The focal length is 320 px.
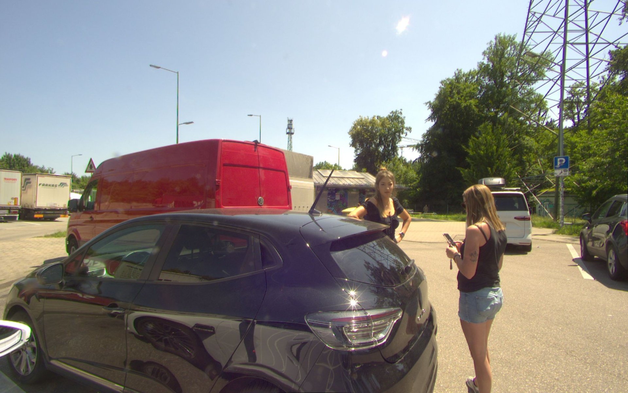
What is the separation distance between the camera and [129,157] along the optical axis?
21.9ft

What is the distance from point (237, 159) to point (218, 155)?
356 millimetres

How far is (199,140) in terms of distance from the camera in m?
5.32

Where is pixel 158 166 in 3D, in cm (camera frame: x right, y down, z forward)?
(-284, -63, 586)

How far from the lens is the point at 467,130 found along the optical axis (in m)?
49.5

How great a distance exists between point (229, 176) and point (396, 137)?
61.9 meters

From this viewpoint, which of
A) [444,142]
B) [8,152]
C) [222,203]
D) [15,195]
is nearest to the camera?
[222,203]

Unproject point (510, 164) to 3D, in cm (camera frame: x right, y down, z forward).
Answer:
(1963, -369, 3219)

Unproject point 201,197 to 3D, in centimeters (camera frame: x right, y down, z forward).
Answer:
(-177, -7, 504)

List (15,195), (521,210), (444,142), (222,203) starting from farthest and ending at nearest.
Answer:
(444,142) > (15,195) > (521,210) > (222,203)

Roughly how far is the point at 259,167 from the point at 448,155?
49254 millimetres

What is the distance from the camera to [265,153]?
5731mm

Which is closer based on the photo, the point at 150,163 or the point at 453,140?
the point at 150,163

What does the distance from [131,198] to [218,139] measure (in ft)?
8.66

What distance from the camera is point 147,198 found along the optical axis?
5.98m

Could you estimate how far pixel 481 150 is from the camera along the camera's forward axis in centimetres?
3166

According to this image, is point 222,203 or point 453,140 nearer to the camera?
point 222,203

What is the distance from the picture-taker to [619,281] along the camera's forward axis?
6.14 metres

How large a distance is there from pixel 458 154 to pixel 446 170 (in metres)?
5.22

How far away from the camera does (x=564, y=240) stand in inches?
511

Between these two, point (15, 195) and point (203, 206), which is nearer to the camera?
point (203, 206)

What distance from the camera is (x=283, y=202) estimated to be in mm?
6032

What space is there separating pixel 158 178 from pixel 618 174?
18.6m
